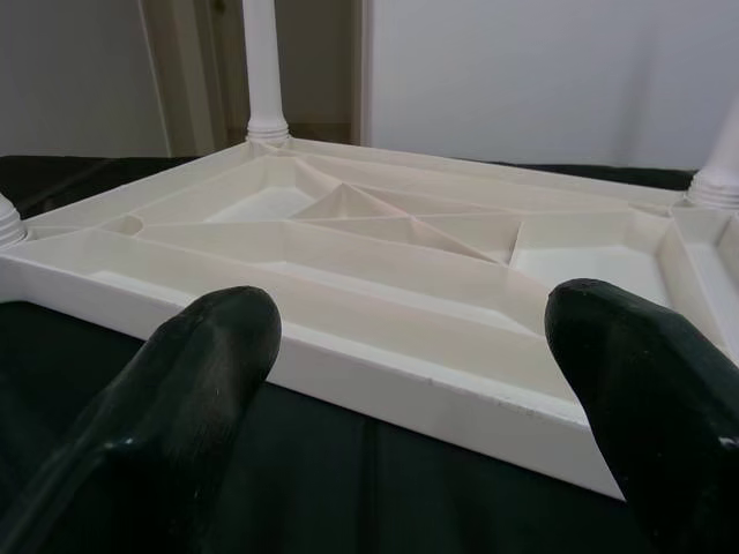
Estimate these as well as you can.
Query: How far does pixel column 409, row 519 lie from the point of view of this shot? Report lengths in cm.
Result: 16.8cm
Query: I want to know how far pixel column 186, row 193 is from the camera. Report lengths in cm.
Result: 37.8cm
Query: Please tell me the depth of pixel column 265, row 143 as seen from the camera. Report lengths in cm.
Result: 48.1cm
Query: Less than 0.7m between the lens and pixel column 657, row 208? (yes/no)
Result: yes
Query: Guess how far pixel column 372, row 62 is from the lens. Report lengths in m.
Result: 0.584m
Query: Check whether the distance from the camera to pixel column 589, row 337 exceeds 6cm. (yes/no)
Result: yes
